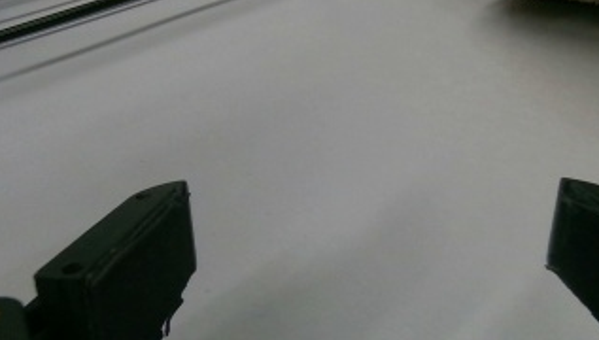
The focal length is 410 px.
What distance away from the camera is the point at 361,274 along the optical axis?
13.6cm

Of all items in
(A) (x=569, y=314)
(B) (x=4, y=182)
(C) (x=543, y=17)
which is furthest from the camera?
(C) (x=543, y=17)

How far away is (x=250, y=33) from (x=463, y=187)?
12.7 centimetres

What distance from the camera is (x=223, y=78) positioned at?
0.188 metres

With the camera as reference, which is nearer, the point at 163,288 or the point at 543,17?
the point at 163,288

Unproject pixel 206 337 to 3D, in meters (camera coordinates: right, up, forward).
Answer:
(-0.027, -0.050, 0.123)

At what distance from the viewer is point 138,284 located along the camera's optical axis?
7.3 centimetres

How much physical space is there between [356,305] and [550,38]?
0.623 feet

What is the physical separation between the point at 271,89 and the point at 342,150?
1.77 inches

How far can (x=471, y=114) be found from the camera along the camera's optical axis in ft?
0.595

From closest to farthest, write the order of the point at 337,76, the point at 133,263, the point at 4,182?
the point at 133,263 < the point at 4,182 < the point at 337,76

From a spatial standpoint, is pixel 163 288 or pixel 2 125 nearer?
pixel 163 288

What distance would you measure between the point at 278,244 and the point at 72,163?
8.4 centimetres

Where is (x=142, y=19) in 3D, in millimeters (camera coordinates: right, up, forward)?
(-77, 75, 210)

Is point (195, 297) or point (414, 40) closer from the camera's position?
point (195, 297)

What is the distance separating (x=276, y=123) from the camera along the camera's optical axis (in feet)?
0.570

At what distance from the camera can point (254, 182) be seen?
0.156 m

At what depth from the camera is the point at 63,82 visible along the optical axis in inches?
7.17

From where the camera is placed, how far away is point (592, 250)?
2.95 inches

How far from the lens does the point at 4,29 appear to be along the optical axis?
0.650ft

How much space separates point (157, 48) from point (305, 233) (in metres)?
0.118

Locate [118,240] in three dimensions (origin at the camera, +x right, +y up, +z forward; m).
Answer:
(-0.030, -0.012, 0.070)

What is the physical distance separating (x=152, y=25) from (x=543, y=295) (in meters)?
0.207
